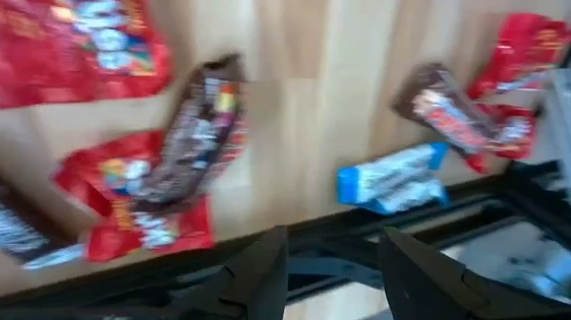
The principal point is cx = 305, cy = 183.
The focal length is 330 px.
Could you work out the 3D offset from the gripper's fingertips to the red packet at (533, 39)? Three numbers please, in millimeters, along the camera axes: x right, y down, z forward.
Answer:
(143, -116, 109)
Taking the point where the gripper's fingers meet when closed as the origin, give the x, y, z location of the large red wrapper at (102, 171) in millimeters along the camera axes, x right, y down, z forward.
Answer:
(-107, -25, 47)
